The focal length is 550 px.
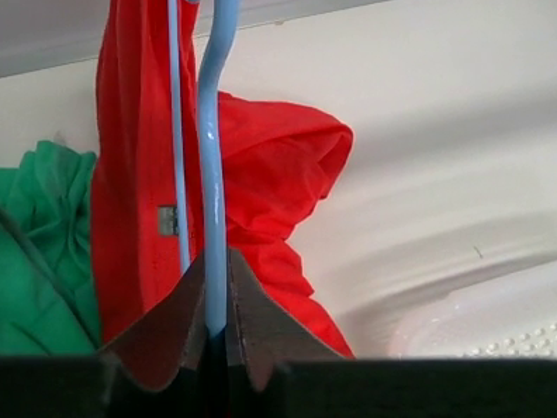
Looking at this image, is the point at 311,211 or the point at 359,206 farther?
the point at 359,206

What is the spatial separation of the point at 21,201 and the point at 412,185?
1.210 ft

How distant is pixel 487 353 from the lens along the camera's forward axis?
0.514 metres

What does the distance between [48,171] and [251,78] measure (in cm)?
22.3

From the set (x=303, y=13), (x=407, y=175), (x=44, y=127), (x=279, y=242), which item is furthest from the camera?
(x=303, y=13)

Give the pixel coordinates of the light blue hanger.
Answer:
(214, 173)

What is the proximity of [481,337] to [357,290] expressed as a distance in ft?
0.373

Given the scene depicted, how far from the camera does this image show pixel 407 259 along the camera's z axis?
0.533 meters

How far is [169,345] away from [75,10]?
1.693 feet

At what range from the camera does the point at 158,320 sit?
0.094 m

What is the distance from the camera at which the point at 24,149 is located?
50.6 centimetres

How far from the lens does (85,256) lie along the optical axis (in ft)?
1.482

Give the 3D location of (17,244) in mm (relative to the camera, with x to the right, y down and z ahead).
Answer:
(-176, 24, 357)

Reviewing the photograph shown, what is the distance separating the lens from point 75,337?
40.4 centimetres

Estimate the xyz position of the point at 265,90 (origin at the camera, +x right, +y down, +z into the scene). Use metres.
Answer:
(-0.014, -0.121, 0.564)

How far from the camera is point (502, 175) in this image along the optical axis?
0.576 m

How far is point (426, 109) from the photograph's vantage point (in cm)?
58.7

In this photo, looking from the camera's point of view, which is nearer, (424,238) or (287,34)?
(424,238)
